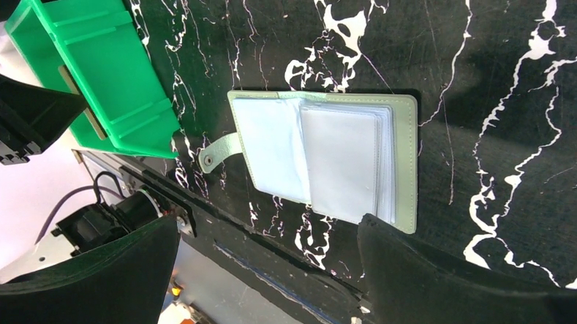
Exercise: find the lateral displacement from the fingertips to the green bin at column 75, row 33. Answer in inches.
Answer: left 6.3 in
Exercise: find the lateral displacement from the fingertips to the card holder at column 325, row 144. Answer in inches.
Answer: right 1.9 in
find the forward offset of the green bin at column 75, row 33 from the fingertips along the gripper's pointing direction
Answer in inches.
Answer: 7.6 in
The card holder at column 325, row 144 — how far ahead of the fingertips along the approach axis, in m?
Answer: 0.081 m
